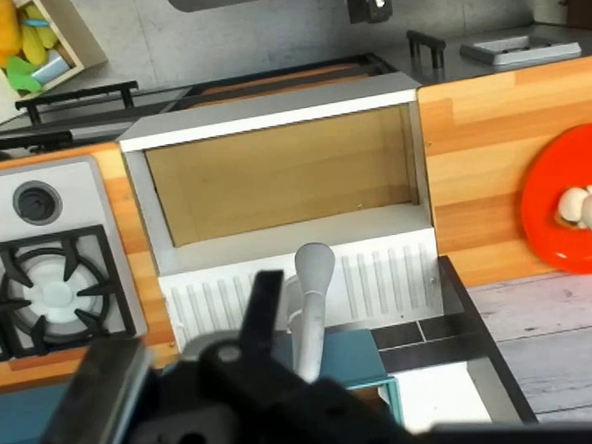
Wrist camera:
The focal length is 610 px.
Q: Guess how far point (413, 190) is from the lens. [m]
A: Around 0.767 m.
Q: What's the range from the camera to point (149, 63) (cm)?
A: Around 121.4 cm.
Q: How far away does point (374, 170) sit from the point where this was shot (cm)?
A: Around 78.5 cm.
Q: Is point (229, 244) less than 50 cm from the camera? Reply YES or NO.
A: NO.
